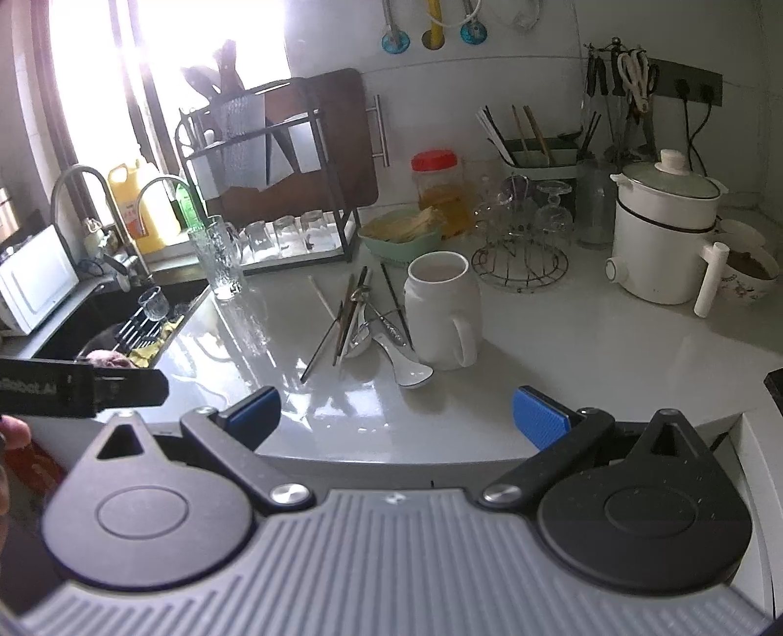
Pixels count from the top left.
Width across the white mug located at (443, 307), please. I need it in mm. No need to be exact.
84 mm
Sanity check: how long is the white mug located at (443, 307) really, in mm? No need to be exact.
137 mm
nearer the camera? the white ceramic spoon located at (405, 369) or the white mug located at (443, 307)
The white mug
Which is nearer in depth, the white cooker located at (660, 240) or the green utensil holder located at (538, 156)?
The white cooker
